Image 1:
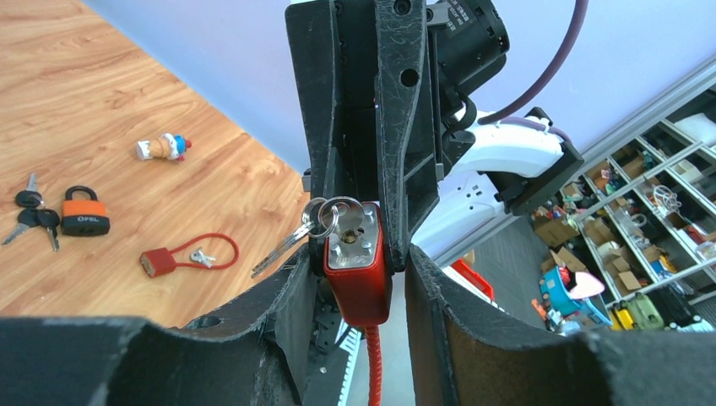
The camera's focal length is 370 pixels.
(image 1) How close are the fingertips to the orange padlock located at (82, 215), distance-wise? about 43.6 centimeters
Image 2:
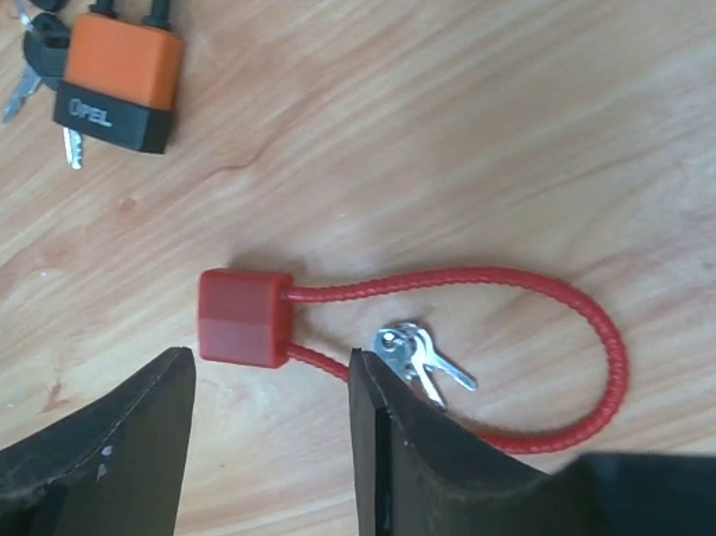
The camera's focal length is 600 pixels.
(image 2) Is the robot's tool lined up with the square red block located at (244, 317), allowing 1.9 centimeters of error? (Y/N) N
